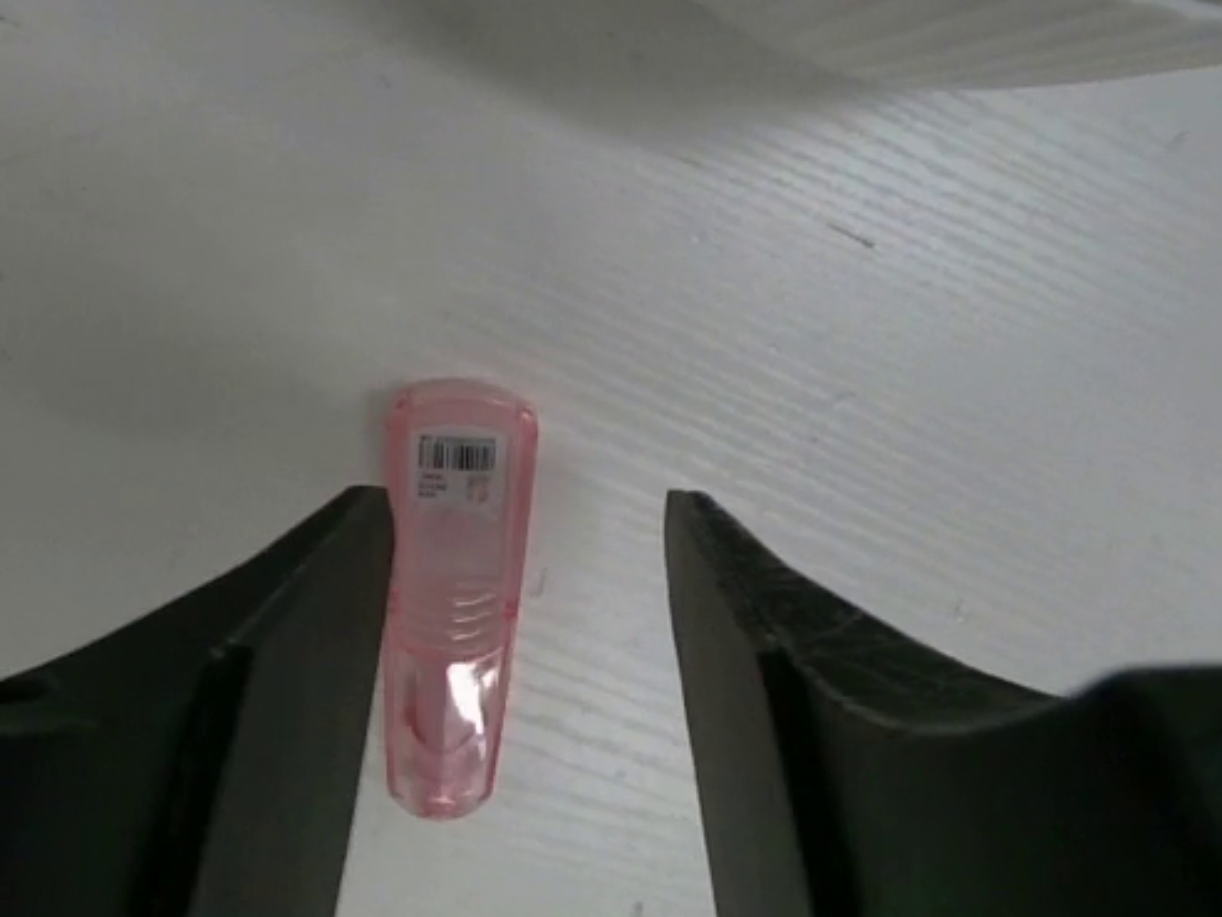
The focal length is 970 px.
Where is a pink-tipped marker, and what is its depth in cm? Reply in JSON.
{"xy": [459, 437], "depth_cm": 17.6}
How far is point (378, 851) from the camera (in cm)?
19.8
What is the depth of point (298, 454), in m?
0.18
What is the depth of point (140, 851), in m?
0.06
